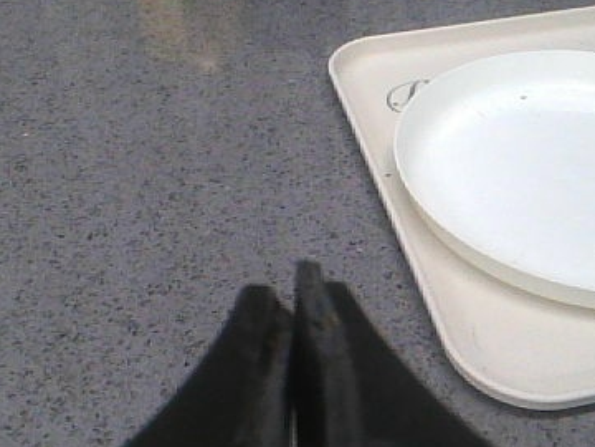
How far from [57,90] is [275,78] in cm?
13.2

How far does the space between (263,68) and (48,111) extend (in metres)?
0.131

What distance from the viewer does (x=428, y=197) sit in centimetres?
39.5

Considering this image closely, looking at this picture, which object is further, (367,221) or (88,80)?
(88,80)

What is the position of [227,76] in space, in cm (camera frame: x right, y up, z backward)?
(-4.3, 9.0, -49.1)

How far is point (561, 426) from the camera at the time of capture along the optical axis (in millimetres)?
304

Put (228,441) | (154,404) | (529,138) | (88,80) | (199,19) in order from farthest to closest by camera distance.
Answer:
1. (199,19)
2. (88,80)
3. (529,138)
4. (154,404)
5. (228,441)

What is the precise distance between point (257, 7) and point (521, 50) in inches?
7.22

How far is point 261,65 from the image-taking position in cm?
50.2

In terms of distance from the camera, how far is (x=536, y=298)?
1.142 ft

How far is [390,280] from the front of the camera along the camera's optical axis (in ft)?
1.182

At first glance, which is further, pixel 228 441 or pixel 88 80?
pixel 88 80

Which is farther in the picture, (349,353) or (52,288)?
(52,288)

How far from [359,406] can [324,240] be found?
0.296 metres

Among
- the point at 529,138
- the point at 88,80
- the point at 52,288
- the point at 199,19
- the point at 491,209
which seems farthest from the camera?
the point at 199,19

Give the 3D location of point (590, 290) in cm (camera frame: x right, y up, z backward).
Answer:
(11.8, -2.7, -33.3)

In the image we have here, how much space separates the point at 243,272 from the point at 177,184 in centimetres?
7.4

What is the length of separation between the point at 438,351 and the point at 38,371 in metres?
0.160

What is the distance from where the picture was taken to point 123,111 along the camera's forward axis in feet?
1.531

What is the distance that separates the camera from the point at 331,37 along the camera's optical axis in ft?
1.724

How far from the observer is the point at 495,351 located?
32.9cm

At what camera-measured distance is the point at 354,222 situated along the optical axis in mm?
389

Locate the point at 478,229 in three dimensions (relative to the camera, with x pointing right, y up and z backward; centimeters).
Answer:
(8.4, -0.2, -37.9)
